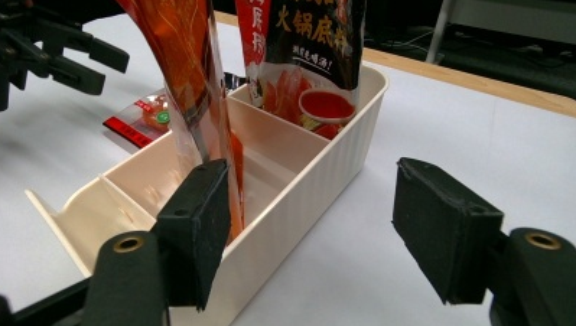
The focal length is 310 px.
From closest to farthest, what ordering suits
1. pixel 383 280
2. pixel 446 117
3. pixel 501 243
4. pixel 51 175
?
pixel 501 243
pixel 383 280
pixel 51 175
pixel 446 117

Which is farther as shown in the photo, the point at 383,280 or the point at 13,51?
the point at 13,51

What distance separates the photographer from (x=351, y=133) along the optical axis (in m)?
0.21

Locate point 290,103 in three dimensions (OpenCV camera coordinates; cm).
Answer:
(0.2, -4.9, 25.5)

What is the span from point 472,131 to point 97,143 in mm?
406

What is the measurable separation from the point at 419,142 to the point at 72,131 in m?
0.39

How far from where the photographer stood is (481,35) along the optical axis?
6.044ft

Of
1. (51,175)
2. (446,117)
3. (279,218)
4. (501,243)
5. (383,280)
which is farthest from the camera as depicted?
(446,117)

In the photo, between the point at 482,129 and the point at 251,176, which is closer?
the point at 251,176

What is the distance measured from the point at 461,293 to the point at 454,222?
1.7 cm

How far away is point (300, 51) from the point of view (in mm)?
229

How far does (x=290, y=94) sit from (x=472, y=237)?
20.0 centimetres

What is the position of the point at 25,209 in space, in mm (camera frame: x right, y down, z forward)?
(-239, 43, 281)

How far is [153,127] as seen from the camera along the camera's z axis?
1.101 feet

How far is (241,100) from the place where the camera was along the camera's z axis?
1.019 feet

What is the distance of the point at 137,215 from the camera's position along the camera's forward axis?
23.0 cm

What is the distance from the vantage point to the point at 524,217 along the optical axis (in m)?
0.26

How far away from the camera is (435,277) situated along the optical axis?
0.08 meters

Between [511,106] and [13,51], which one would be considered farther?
[511,106]

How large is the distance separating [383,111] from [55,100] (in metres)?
0.42

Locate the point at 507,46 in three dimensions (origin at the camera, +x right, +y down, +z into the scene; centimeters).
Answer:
(127.2, -67.5, 180.7)

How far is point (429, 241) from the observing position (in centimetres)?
8.2

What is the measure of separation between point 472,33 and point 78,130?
84.69 inches
